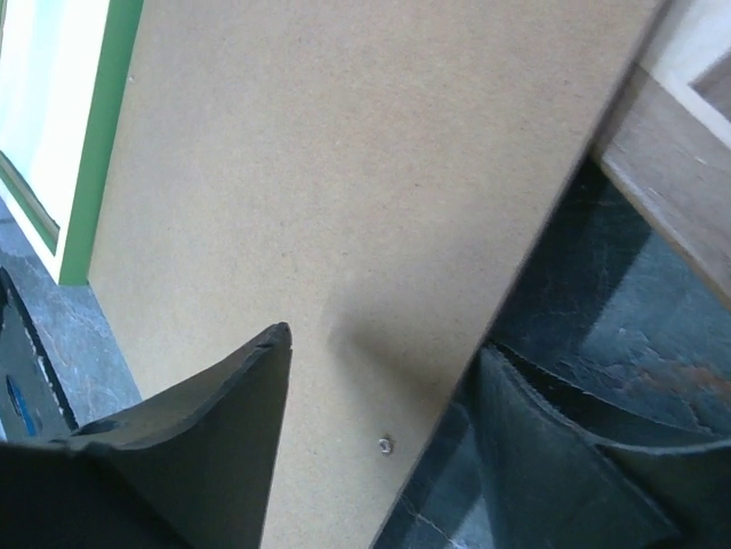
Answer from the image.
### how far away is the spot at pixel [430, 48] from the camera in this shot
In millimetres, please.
136 millimetres

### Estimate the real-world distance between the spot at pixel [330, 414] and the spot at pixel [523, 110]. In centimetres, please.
11.3 centimetres

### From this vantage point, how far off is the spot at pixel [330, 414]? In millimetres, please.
169 millimetres

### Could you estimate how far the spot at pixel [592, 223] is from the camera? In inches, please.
5.0 inches

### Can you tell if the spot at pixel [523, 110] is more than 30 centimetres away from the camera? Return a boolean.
false

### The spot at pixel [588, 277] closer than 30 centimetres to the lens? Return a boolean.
true

